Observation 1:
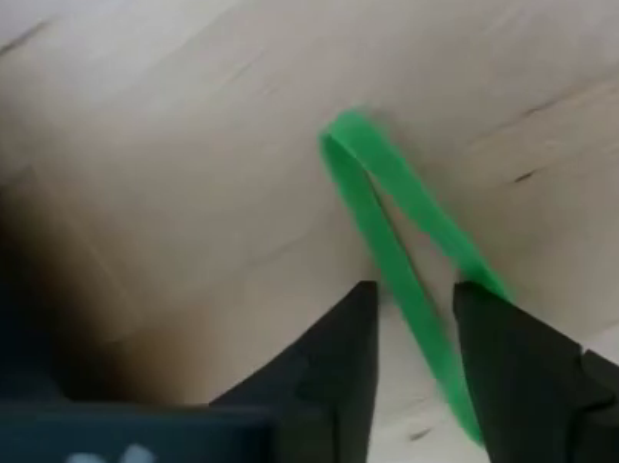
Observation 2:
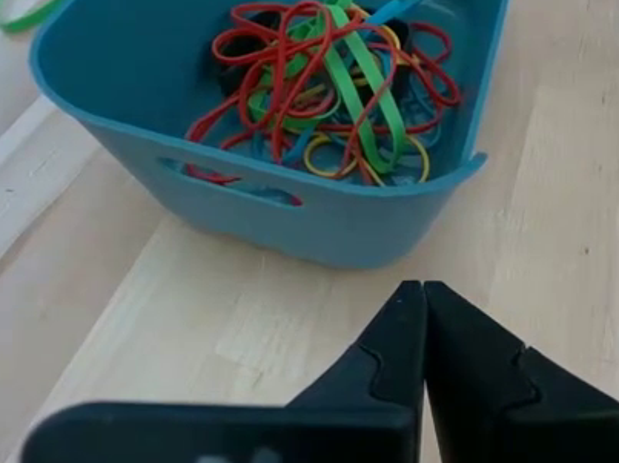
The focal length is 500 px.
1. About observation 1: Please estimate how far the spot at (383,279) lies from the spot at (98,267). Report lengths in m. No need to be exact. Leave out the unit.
0.07
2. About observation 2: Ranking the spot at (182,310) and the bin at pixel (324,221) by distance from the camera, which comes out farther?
spot at (182,310)
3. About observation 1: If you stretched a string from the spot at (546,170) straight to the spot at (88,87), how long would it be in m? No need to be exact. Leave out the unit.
0.09
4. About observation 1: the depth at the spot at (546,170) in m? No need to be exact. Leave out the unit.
0.08
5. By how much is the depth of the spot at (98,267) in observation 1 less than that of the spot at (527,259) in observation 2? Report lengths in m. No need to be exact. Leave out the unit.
0.08
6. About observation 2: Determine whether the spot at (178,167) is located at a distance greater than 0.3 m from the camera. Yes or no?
no
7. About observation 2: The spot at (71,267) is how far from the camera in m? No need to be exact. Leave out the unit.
0.21
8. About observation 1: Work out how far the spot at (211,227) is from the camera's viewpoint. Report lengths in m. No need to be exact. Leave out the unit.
0.11
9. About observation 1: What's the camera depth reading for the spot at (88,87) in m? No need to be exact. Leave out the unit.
0.10
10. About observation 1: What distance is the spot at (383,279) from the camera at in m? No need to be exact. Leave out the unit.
0.10
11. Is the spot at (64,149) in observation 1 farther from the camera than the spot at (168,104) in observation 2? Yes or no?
no
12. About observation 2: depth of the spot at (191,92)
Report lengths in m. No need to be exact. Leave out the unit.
0.24
